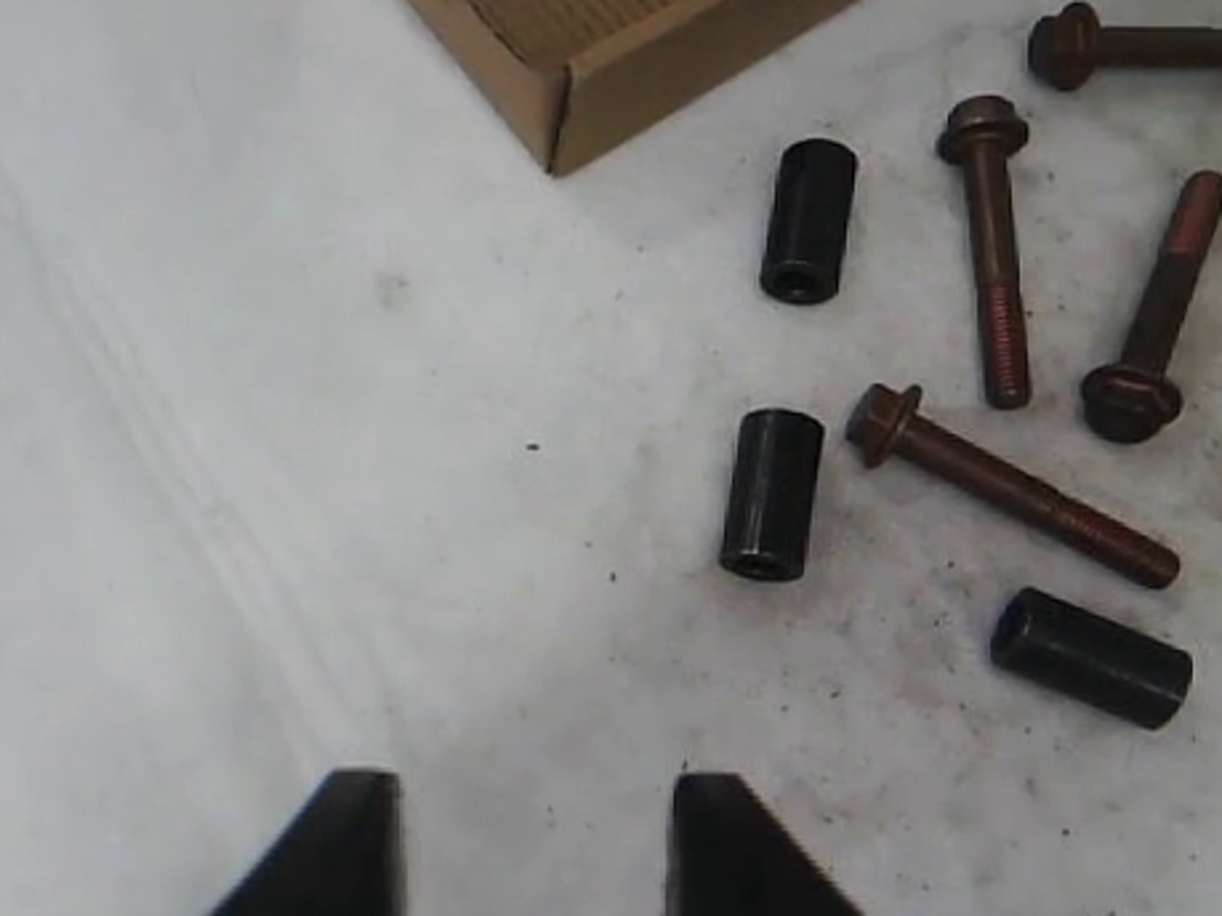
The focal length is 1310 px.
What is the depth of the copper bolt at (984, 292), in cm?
31.3
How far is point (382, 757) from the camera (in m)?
0.260
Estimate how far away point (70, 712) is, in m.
0.261
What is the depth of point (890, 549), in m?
0.278
